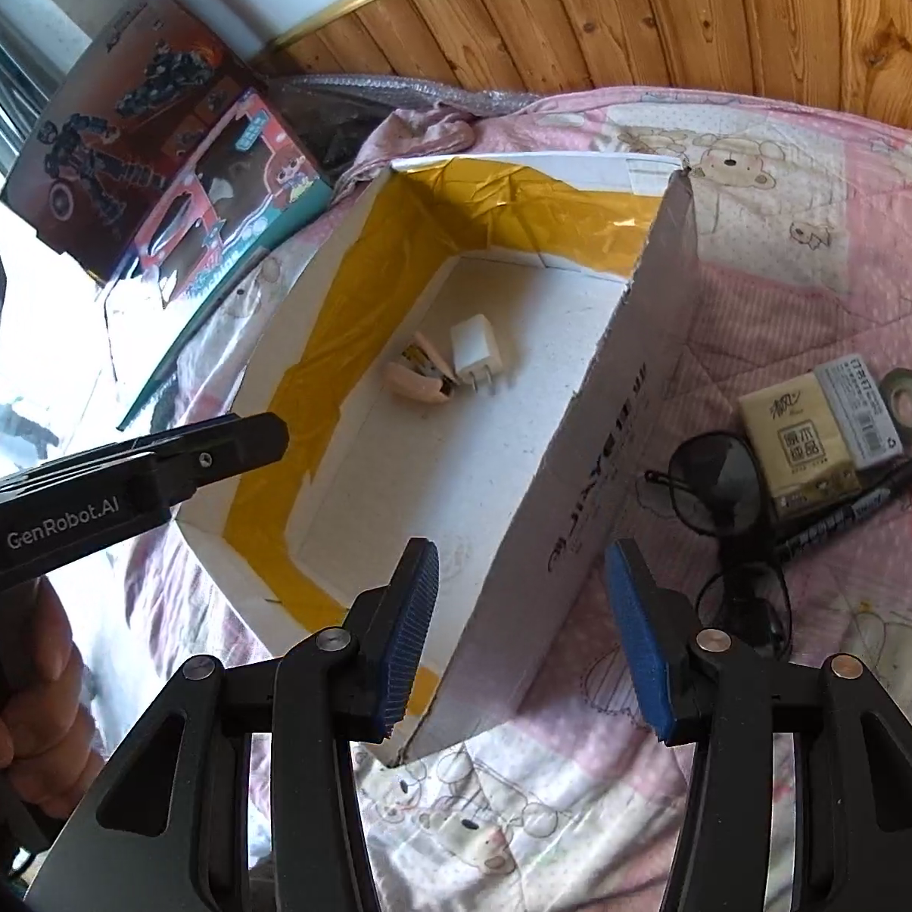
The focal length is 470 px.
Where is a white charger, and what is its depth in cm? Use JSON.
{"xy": [475, 346], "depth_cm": 33.1}
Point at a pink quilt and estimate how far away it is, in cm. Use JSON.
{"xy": [845, 233], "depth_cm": 27.1}
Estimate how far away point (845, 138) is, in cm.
29.7
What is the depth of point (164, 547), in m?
0.431
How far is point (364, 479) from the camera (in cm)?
34.7
